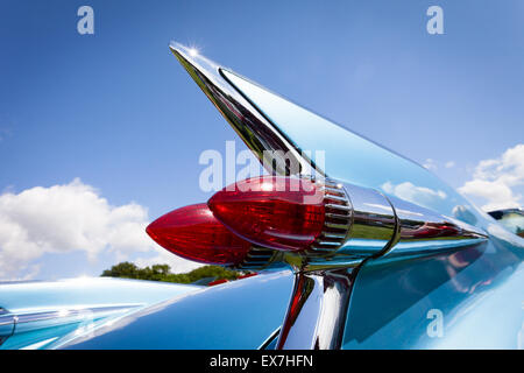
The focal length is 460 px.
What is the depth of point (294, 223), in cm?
48.4
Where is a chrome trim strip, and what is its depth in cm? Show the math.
Position in the image: (243, 114)
Opposite edges: (171, 42), (320, 175)
Size in the image = sqrt((320 - 171)**2 + (175 - 42)**2) = 200 px
Physical size ~ 25.8 cm
Distance = focal length * physical size / size in the image = 460 * 25.8 / 200 = 59.3 cm
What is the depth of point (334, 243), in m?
0.503
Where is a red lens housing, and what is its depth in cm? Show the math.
Position in the image: (273, 211)
Opposite edges: (207, 203), (324, 217)
Size in the image = sqrt((324 - 207)**2 + (217 - 203)**2) = 118 px
Physical size ~ 12.3 cm
Distance = focal length * physical size / size in the image = 460 * 12.3 / 118 = 47.9 cm
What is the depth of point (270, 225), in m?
0.486
